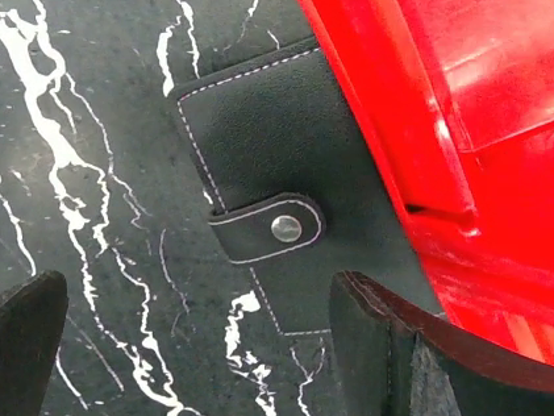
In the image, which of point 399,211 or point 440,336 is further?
point 399,211

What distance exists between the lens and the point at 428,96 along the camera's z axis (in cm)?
12.4

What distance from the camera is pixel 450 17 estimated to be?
0.507 feet

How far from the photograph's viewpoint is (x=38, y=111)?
18.7 centimetres

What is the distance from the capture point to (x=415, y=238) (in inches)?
6.11

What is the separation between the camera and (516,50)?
0.158 m

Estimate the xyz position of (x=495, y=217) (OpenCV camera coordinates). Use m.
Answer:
(0.055, 0.003, 0.136)

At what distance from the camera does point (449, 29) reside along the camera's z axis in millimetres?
156

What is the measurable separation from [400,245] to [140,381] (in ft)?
0.496

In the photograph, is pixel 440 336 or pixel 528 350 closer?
pixel 440 336

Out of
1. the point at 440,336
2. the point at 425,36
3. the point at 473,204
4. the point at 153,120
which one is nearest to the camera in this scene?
the point at 440,336

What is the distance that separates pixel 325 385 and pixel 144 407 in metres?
0.096

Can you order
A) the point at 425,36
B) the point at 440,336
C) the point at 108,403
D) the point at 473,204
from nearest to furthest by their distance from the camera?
the point at 440,336
the point at 473,204
the point at 425,36
the point at 108,403

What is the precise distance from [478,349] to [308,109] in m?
0.087

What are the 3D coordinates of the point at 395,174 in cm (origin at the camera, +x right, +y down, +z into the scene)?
(3.2, -0.9, 14.5)

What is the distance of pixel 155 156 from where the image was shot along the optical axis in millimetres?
190

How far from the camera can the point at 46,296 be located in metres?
0.123

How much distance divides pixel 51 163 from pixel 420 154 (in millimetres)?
139

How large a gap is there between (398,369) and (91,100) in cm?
14.2

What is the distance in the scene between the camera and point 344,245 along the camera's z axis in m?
0.174

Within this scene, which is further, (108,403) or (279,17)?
(108,403)

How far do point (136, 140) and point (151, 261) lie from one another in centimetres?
5.4

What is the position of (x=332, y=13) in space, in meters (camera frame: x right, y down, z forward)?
(0.013, -0.046, 0.125)
